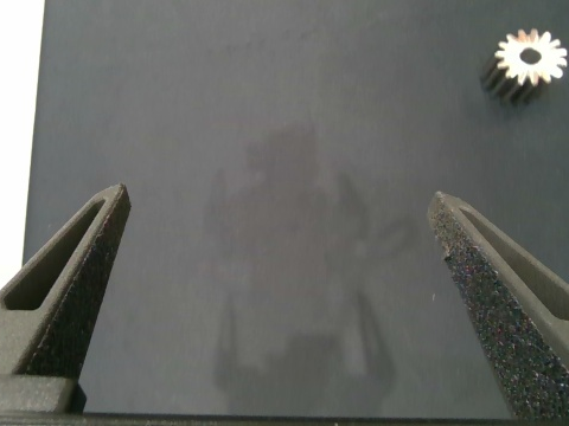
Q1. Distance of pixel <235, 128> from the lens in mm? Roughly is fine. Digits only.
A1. 359

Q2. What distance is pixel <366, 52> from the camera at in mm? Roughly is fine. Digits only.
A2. 375

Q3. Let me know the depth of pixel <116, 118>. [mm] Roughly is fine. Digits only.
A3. 369

